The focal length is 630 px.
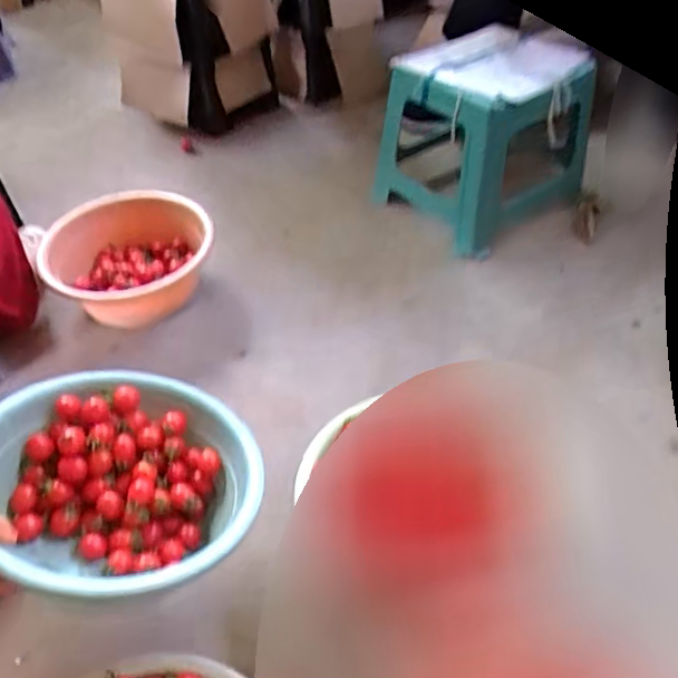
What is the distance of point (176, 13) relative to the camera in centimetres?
113.9

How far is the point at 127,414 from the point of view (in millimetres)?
648

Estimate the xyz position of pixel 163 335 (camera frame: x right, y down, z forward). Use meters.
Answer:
(-0.271, -0.006, 0.964)

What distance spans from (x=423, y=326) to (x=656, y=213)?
0.436 m

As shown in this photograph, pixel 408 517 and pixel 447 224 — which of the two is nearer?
pixel 408 517

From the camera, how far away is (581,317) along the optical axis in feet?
3.058

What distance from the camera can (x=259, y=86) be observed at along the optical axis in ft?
4.307

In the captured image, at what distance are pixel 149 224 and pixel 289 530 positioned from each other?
1.916 ft

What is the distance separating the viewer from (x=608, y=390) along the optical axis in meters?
0.843

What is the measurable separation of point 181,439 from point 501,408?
1.153 ft

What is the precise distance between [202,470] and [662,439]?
0.573 metres

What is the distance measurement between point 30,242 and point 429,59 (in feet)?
2.454

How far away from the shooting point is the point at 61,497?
1.995 feet

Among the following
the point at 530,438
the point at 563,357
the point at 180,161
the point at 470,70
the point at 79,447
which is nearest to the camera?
the point at 79,447

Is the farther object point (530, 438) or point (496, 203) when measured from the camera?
point (496, 203)

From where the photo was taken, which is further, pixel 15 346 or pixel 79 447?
pixel 15 346

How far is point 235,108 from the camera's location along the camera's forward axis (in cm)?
144.9

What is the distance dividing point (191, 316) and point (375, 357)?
30.6cm

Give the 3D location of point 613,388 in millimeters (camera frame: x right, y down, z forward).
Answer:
(372, 67, 845)

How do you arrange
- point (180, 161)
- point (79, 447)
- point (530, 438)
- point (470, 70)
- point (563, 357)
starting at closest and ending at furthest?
point (79, 447), point (530, 438), point (563, 357), point (470, 70), point (180, 161)

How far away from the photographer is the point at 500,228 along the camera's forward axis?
1080 mm

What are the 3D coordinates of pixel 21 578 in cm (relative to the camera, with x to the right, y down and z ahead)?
(-23.5, 17.7, 46.3)

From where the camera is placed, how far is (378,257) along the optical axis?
114.5 centimetres
